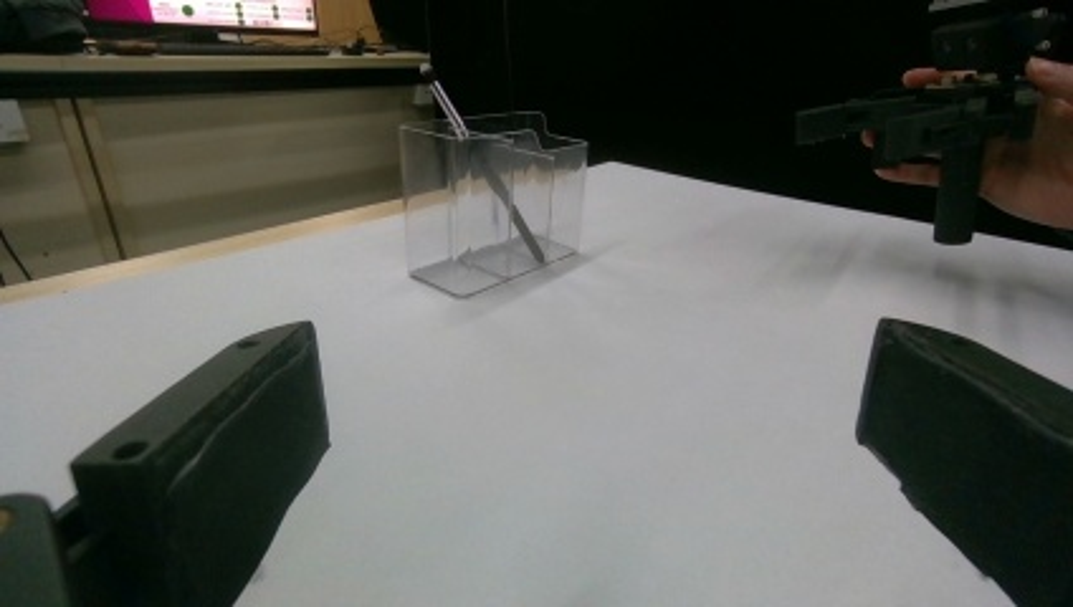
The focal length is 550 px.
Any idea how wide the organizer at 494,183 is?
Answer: 13.0 cm
